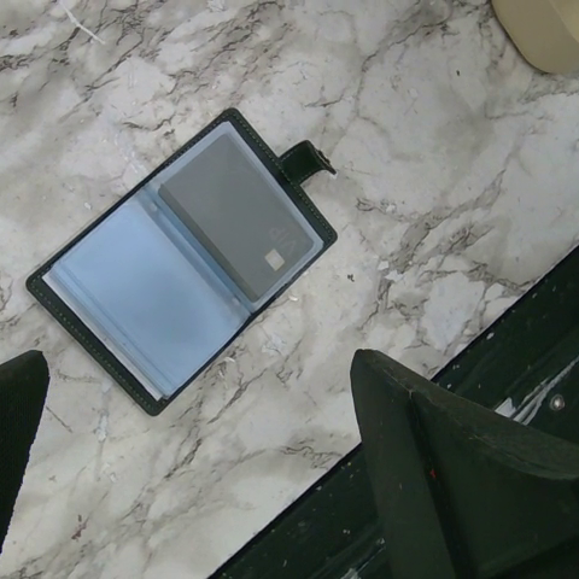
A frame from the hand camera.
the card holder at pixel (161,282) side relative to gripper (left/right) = left
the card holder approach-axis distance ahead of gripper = 110 mm
